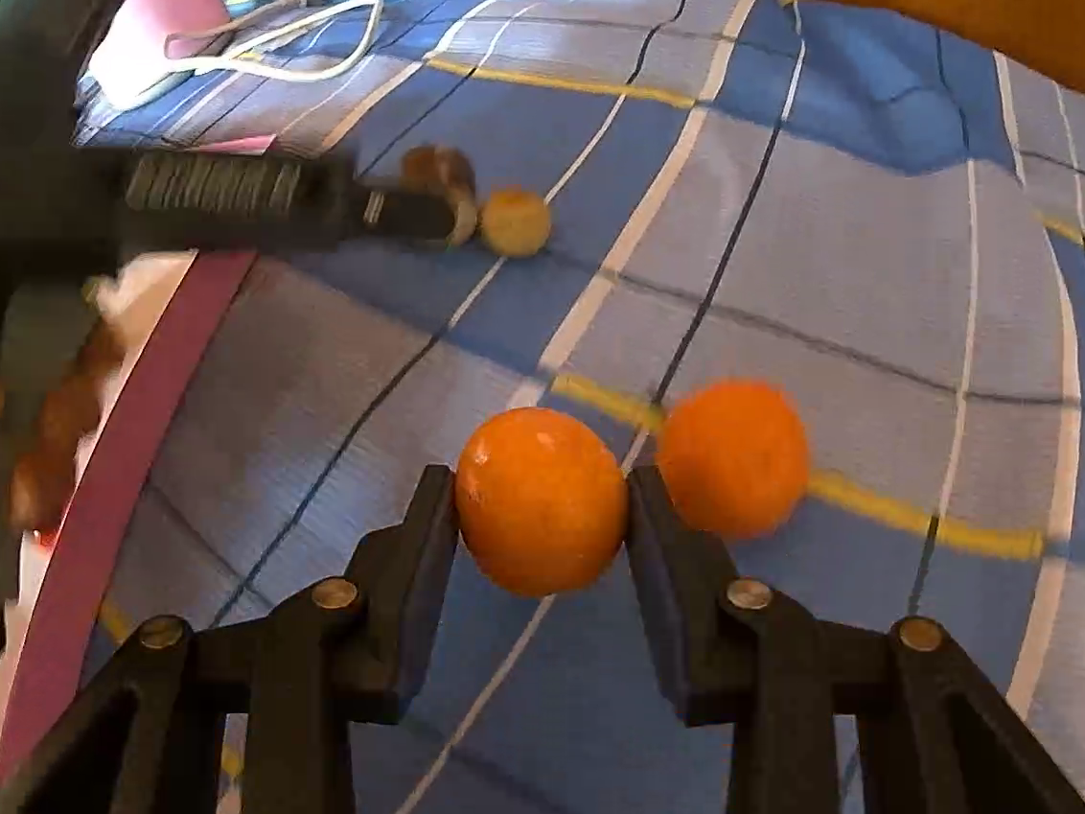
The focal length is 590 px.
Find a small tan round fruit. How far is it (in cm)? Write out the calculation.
Pixel: (512, 220)
Opposite edges: (478, 222), (550, 222)
Size in pixels = 550 − 478 = 72 px
Physical size ≈ 2.6 cm
Distance from the camera = focal length × physical size / size in pixels = 590 × 2.6 / 72 = 21.3 cm
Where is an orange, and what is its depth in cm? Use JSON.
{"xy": [539, 483], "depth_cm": 10.4}
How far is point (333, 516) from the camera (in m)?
0.163
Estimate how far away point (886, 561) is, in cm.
13.1
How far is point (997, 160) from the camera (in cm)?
18.8
